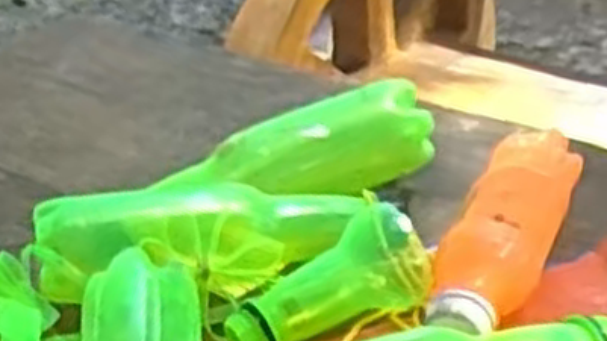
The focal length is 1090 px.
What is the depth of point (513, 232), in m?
0.54
